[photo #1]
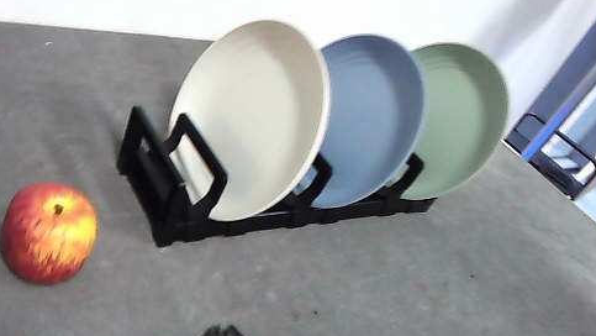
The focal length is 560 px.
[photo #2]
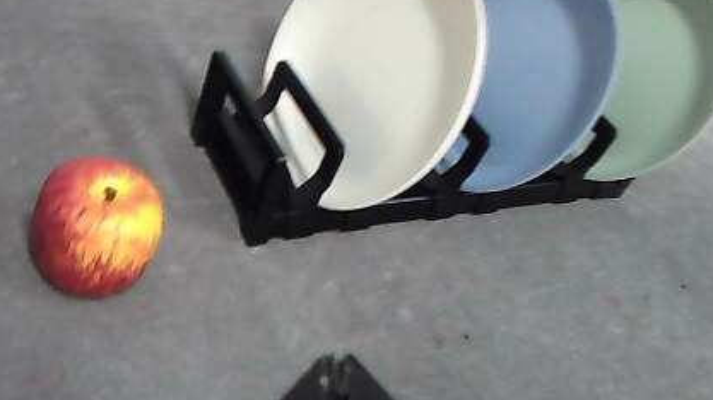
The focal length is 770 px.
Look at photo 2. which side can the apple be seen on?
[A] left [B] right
[A]
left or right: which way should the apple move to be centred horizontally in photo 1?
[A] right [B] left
[A]
